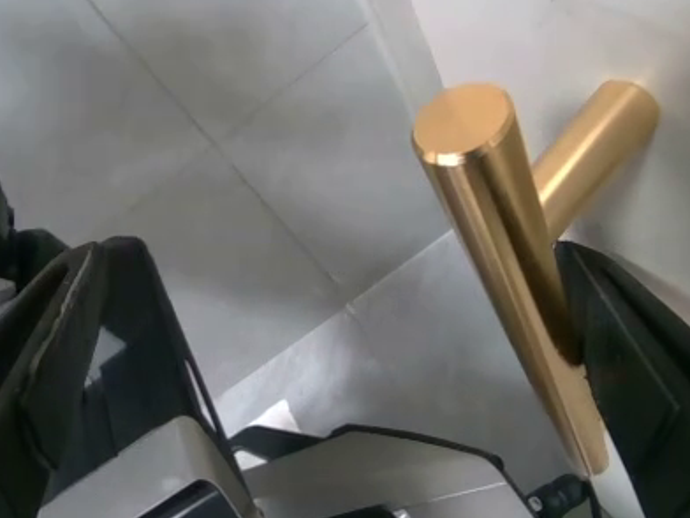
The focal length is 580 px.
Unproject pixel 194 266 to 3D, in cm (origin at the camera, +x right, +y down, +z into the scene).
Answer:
(-19.3, 1.0, 71.8)

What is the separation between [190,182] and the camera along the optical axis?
634mm

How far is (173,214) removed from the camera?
652 mm

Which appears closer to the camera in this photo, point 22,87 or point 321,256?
point 22,87

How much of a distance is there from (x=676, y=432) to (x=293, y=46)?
0.538 m

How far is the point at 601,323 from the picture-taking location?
0.339ft

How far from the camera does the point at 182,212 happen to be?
2.150 ft

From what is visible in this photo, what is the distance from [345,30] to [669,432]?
1.758 feet

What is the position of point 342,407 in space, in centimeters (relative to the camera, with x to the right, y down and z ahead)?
(-0.6, 21.4, 82.4)

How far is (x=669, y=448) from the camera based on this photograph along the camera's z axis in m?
0.085

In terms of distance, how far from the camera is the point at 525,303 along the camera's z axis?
10.6cm

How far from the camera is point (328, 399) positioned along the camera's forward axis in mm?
843

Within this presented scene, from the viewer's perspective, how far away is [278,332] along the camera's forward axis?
87.0 cm

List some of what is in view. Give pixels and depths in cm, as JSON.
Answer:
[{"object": "handle", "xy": [527, 270], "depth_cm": 10.1}]

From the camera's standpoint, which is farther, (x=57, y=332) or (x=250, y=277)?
(x=250, y=277)

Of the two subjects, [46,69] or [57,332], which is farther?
[46,69]

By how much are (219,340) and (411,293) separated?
291mm

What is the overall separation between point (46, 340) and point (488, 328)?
0.735m
